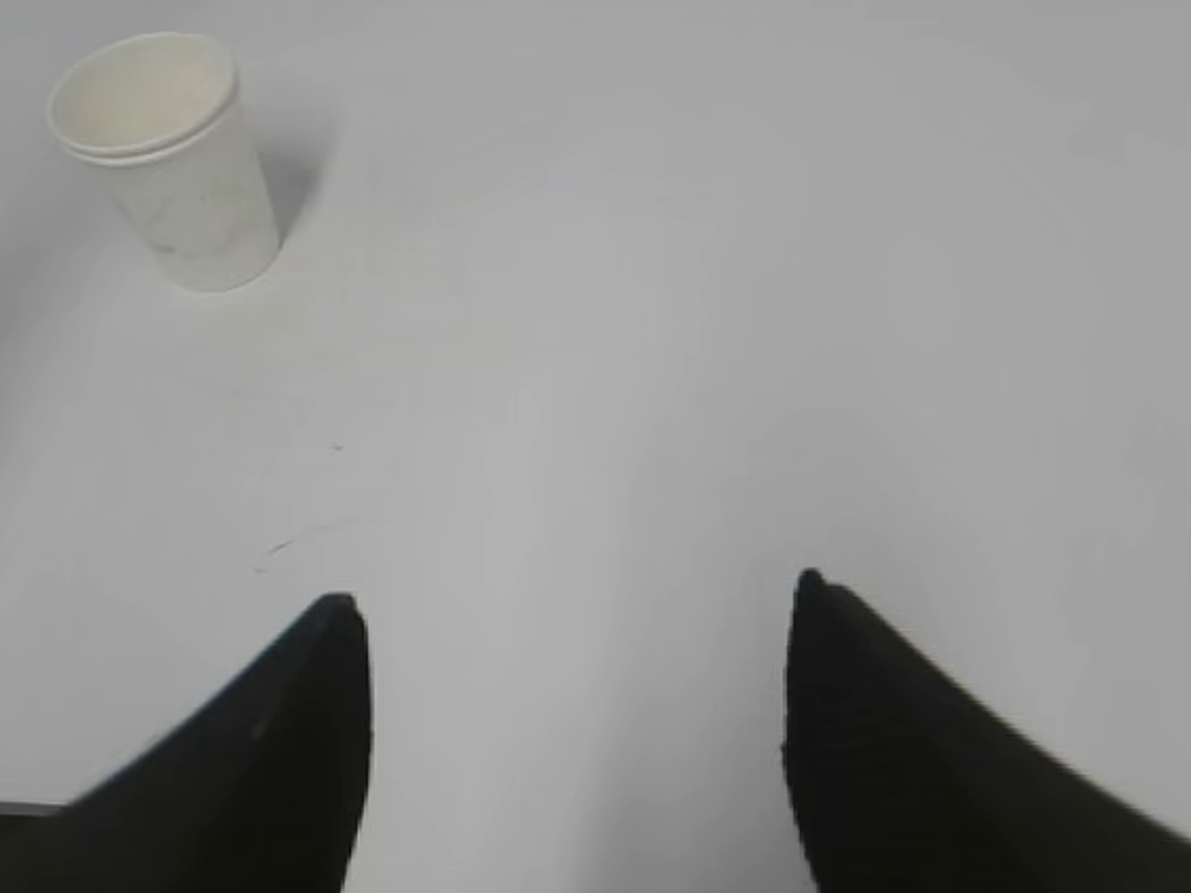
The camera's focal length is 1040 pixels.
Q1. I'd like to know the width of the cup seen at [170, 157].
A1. Just about 0.064 m.

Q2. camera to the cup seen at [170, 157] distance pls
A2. Somewhere near 0.397 m.

